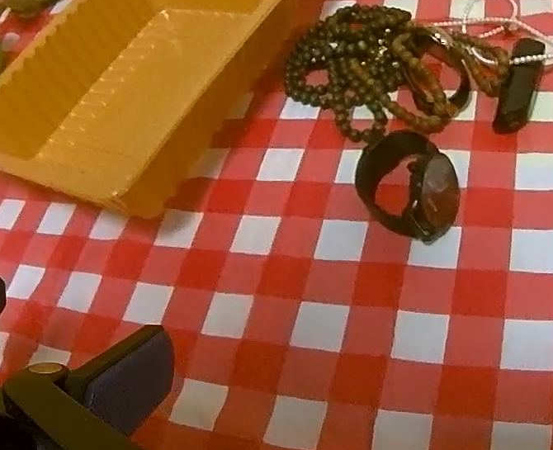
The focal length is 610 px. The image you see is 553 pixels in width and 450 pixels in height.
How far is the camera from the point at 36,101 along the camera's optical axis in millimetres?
479

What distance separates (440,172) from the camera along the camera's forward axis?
0.32 metres

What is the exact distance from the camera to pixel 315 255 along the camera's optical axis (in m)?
0.35

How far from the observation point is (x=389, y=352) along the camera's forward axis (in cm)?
30.0

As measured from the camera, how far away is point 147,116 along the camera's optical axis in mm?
472

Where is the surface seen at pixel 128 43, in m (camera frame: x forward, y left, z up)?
(0.540, 0.140, 0.163)

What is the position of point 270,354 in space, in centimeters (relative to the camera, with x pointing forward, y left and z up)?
(32.1, 0.4, -6.8)

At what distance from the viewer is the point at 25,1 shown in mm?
616

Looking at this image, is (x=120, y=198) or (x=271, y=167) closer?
(x=120, y=198)

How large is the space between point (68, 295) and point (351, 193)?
0.19 meters

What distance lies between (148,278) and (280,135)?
0.13 metres

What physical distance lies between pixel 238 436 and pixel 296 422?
3.1cm

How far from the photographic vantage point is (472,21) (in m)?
0.42

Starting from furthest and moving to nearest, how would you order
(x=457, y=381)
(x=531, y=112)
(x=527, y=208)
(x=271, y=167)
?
(x=271, y=167)
(x=531, y=112)
(x=527, y=208)
(x=457, y=381)

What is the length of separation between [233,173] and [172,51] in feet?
0.55

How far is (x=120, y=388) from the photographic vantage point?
0.11 m

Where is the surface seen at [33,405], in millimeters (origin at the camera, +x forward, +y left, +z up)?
(83, 36, -26)

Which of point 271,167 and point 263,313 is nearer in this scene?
point 263,313

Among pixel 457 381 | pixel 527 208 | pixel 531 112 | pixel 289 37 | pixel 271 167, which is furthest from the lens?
pixel 289 37

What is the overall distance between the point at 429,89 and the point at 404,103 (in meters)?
0.02

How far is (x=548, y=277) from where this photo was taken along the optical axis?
29.4 cm

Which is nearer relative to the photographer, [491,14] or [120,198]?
[120,198]

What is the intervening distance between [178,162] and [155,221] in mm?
42
